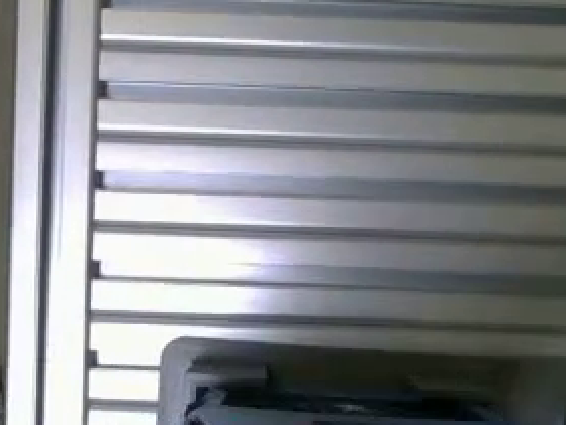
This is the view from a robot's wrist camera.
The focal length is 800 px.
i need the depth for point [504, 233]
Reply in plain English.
Point [504, 233] sits 36.1 cm from the camera.

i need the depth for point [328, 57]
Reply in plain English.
Point [328, 57] sits 36.7 cm from the camera.

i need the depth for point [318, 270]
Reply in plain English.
Point [318, 270] sits 35.7 cm from the camera.

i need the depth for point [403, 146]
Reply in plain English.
Point [403, 146] sits 36.3 cm from the camera.

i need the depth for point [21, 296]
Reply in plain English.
Point [21, 296] sits 35.2 cm from the camera.

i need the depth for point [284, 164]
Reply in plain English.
Point [284, 164] sits 36.2 cm from the camera.

